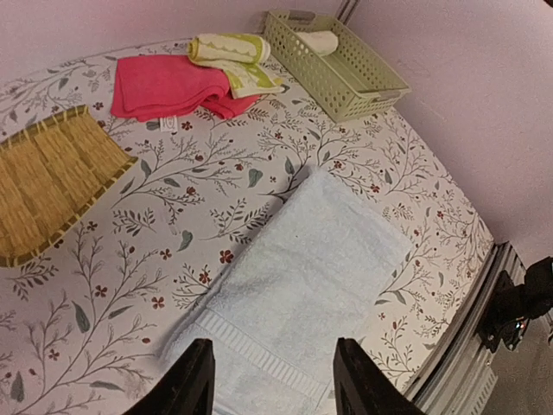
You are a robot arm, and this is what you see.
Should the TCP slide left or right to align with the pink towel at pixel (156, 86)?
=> left
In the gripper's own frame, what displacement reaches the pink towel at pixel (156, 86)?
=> left 17.7 cm, up 7.6 cm, forward 36.8 cm
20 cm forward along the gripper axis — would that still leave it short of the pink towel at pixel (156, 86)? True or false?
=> true
